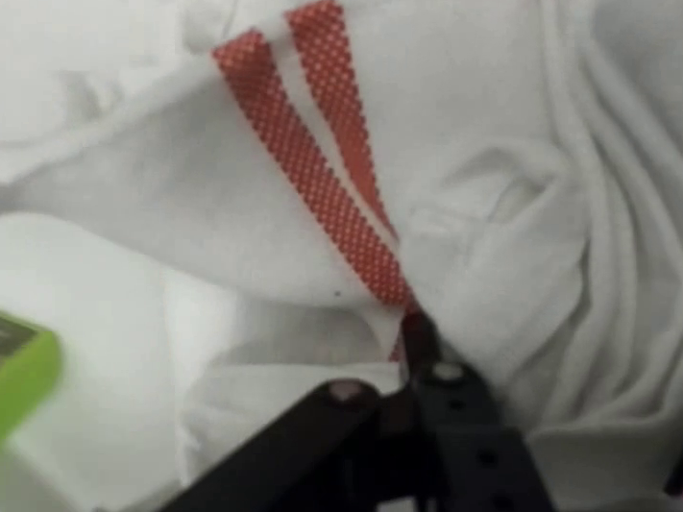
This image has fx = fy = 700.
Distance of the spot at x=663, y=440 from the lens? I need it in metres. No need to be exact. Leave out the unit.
0.12
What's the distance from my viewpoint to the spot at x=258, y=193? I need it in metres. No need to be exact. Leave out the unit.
0.15
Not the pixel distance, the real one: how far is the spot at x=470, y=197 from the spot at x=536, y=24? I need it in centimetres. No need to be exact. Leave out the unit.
4
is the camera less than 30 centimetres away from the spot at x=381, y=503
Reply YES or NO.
YES.
